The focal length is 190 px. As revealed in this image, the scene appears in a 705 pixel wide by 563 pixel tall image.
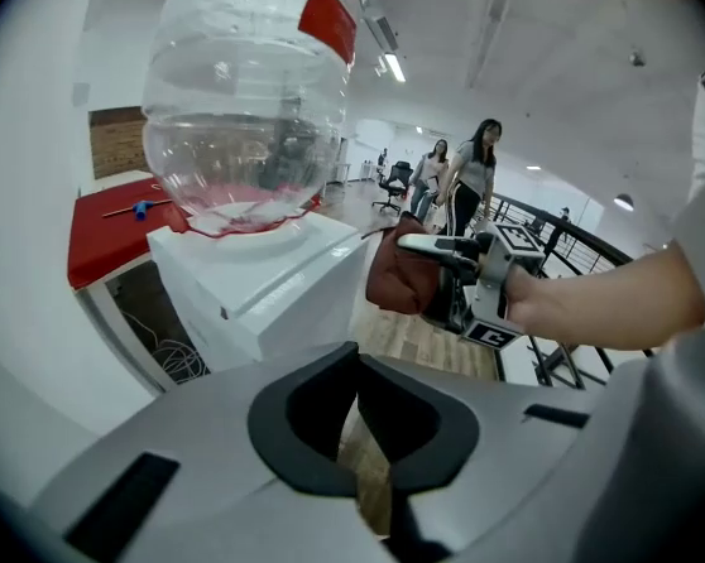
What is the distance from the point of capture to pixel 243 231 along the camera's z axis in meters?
0.203

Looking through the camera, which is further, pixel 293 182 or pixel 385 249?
pixel 385 249

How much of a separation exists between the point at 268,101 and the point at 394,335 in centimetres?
127.5

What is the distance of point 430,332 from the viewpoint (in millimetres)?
1284

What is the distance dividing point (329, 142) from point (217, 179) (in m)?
0.118

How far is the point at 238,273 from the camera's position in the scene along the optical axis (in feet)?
0.573

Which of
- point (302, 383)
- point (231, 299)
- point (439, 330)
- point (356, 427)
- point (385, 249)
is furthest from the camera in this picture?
point (439, 330)

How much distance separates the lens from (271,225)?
229 millimetres

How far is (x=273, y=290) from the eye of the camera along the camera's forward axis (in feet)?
0.576

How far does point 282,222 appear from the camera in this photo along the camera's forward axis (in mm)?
250

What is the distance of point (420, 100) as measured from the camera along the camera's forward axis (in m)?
3.058

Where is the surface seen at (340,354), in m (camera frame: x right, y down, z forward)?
(-0.006, 0.039, 0.098)

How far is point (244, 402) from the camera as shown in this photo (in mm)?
57

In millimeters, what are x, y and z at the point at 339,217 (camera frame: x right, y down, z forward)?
(-209, -992, 2842)

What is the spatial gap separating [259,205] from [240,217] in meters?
0.026

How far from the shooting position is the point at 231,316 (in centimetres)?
15.4

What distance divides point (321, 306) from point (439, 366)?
1110 millimetres

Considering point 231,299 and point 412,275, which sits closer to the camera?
point 231,299

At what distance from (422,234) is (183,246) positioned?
0.317 m

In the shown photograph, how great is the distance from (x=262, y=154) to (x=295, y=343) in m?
0.202

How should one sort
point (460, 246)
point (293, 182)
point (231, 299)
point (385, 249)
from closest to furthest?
point (231, 299) < point (293, 182) < point (460, 246) < point (385, 249)

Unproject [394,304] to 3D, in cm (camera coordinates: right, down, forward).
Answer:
(5.5, 3.1, 24.4)

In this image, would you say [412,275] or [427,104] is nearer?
[412,275]
